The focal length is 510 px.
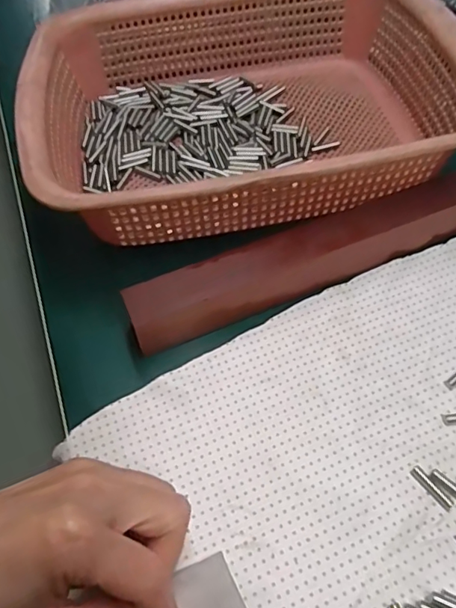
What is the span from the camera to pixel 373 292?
12.79 inches

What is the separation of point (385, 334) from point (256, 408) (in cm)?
9.3

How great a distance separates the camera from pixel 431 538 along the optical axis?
24.9 centimetres

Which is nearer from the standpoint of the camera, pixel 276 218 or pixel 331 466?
pixel 331 466

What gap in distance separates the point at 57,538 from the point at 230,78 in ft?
1.243

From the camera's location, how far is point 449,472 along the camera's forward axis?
0.265 m

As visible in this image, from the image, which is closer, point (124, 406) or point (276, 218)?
point (124, 406)

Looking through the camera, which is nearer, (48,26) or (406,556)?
(406,556)

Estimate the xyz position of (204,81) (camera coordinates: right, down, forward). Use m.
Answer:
(-0.021, -0.195, 0.432)

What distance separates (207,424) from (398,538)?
107 millimetres

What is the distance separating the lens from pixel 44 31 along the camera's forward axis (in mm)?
363

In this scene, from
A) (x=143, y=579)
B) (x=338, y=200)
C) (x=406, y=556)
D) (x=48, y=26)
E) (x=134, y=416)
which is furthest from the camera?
(x=48, y=26)

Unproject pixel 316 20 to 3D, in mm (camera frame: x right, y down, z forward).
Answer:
(75, -240, 414)

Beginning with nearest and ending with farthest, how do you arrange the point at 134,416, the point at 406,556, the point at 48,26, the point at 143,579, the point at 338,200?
the point at 143,579 → the point at 406,556 → the point at 134,416 → the point at 338,200 → the point at 48,26

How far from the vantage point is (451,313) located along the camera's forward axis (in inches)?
12.46

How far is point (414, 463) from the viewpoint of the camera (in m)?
0.268

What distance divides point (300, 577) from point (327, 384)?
9.8 centimetres

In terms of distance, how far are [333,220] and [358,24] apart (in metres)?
0.224

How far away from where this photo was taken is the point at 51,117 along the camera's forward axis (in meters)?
0.342

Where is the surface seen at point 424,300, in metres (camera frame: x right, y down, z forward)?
(0.124, -0.003, 0.322)

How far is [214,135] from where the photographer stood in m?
0.393

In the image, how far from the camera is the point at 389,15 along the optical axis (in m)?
0.386

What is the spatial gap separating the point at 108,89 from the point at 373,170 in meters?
0.248
